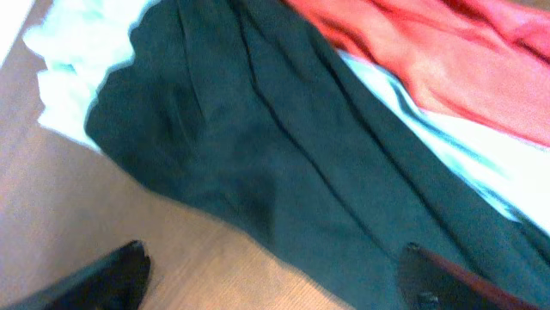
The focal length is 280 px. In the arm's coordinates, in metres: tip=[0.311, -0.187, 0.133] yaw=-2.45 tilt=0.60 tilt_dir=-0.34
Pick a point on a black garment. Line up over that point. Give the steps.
Black garment: pixel (241, 121)
Where the gripper would land: (327, 213)
Error right in the picture ≈ -0.063 m
Error up in the picture ≈ 0.069 m
Picture right, in the arm's axes = (cos(yaw), sin(yaw)) = (cos(-2.45), sin(-2.45)) = (-0.770, -0.638)
Picture up, in the arm's axes = (-sin(yaw), cos(yaw)) = (0.638, -0.770)
Move = error right · picture right + error up · picture up = -0.063 · (-0.770, -0.638) + 0.069 · (0.638, -0.770) = (0.093, -0.013) m
Goal = tip + move = (0.311, -0.187) + (0.093, -0.013) = (0.404, -0.200) m
Distance to move = √(0.093² + (-0.013)²) = 0.094 m
Lined up before the move (within 0.02 m)? 0.094 ≥ 0.02, so no
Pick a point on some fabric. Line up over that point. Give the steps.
Fabric: pixel (462, 48)
Where the gripper would land: (327, 213)
Error right in the picture ≈ 0.089 m
Error up in the picture ≈ 0.109 m
Picture right, in the arm's axes = (cos(yaw), sin(yaw)) = (cos(-2.45), sin(-2.45)) = (-0.770, -0.638)
Picture up, in the arm's axes = (-sin(yaw), cos(yaw)) = (0.638, -0.770)
Move = error right · picture right + error up · picture up = 0.089 · (-0.770, -0.638) + 0.109 · (0.638, -0.770) = (0.001, -0.141) m
Goal = tip + move = (0.311, -0.187) + (0.001, -0.141) = (0.312, -0.328) m
Distance to move = √(0.001² + (-0.141)²) = 0.141 m
Lined up before the move (within 0.02 m)? 0.141 ≥ 0.02, so no
